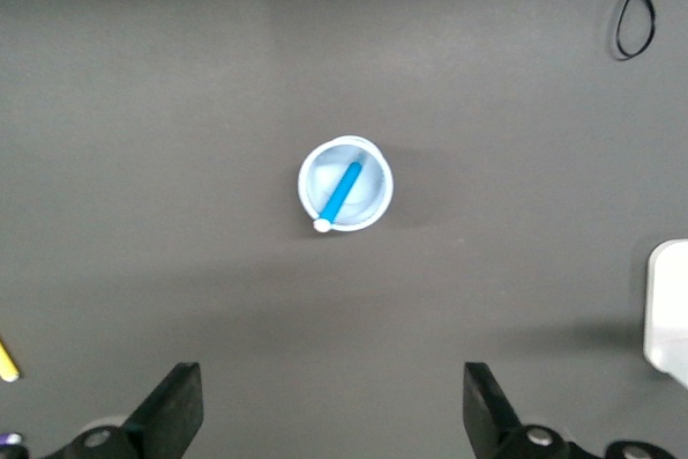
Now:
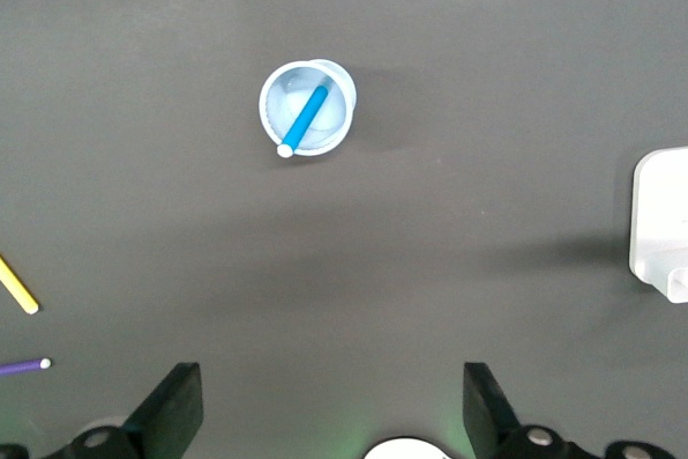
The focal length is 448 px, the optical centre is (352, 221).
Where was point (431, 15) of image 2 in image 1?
[462, 103]
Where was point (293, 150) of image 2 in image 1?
[330, 225]
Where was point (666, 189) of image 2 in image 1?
[680, 278]
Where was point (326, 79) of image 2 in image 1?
[359, 155]
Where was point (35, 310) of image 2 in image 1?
[14, 378]
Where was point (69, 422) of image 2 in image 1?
out of view
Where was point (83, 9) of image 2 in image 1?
[120, 72]
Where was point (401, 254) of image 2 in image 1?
[419, 332]
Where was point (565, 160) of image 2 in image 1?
[583, 245]
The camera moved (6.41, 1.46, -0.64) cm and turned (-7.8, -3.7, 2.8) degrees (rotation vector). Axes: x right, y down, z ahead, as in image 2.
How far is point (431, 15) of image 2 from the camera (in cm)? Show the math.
Match in image 1: (462, 103)
Lens distortion: small
With the camera's turn undone = (462, 103) rotated by (7.8, 3.7, -2.8) degrees = (492, 26)
Shift in x = 492 - 431 = 61 px
Pixels from centre = 492 - 352 = 140 px
Depth = (focal length · move right - pixels from centre · move ahead) / shift = (448 · 6.41 - 140 · (-0.64)) / 61 = (2871.68 - (-89.6)) / 61 = 2961.28 / 61 = 48.5 cm
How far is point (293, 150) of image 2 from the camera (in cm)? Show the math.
Match in image 1: (330, 225)
Lens distortion: small
With the camera's turn undone = (330, 225) rotated by (7.8, 3.7, -2.8) degrees = (358, 164)
Shift in x = 358 - 293 = 65 px
Pixels from centre = 358 - 352 = 6 px
Depth = (focal length · move right - pixels from centre · move ahead) / shift = (448 · 6.41 - 6 · (-0.64)) / 65 = (2871.68 - (-3.84)) / 65 = 2875.52 / 65 = 44.2 cm
